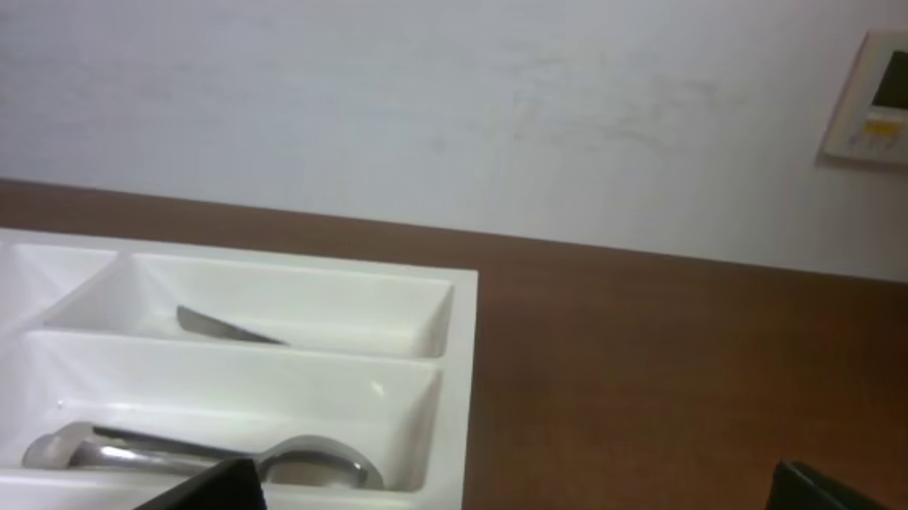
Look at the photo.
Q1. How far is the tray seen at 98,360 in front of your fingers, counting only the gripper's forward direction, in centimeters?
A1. About 19.2 cm.

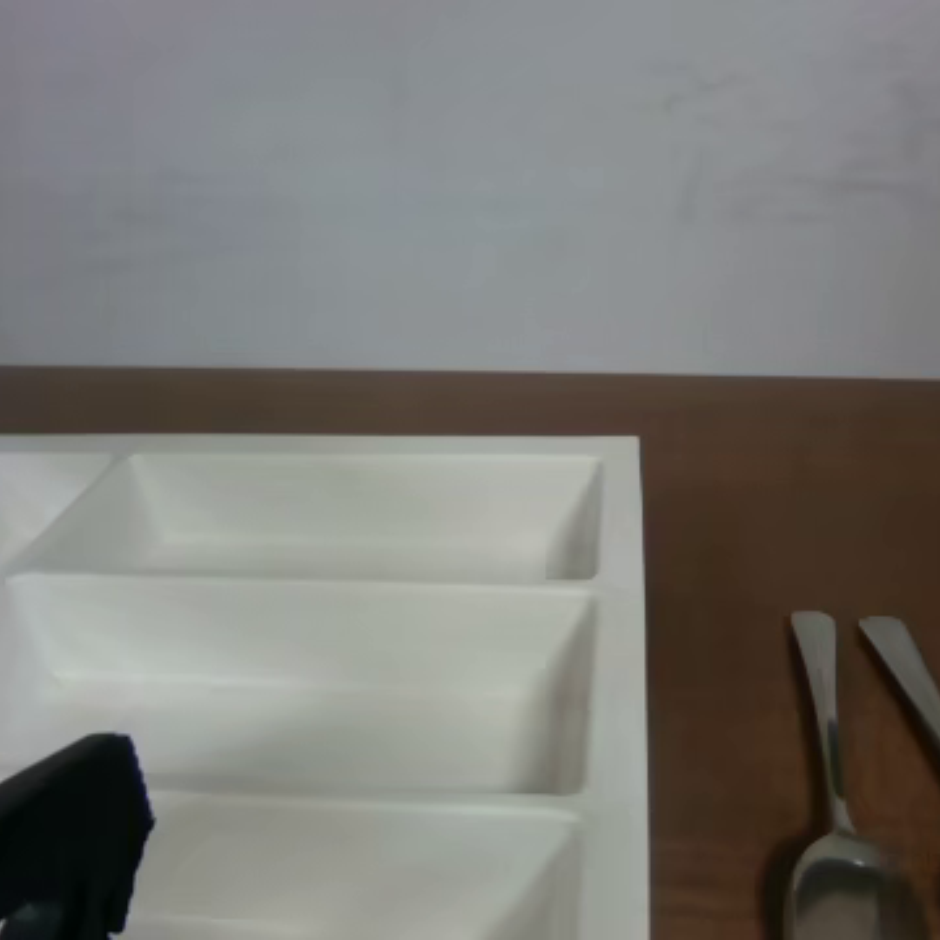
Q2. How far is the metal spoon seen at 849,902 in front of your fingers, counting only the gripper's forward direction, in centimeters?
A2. About 10.9 cm.

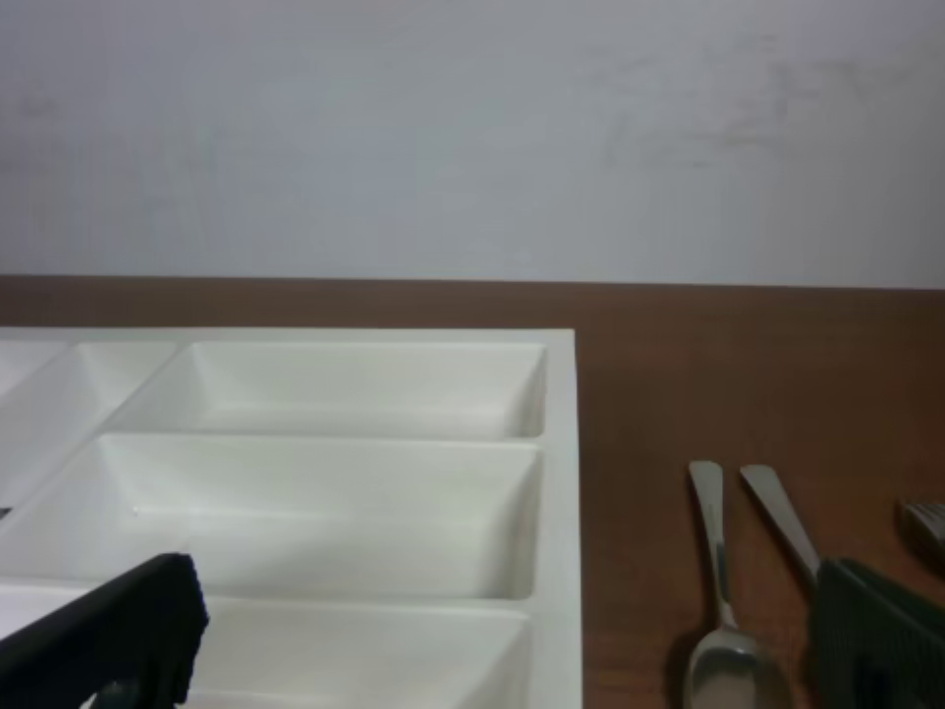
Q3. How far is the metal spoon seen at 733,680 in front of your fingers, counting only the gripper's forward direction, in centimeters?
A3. About 10.9 cm.

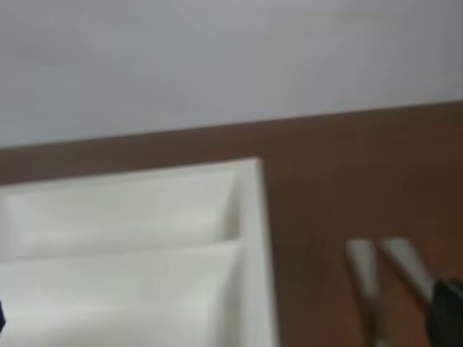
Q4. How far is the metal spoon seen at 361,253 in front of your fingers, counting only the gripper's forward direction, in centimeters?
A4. About 22.4 cm.

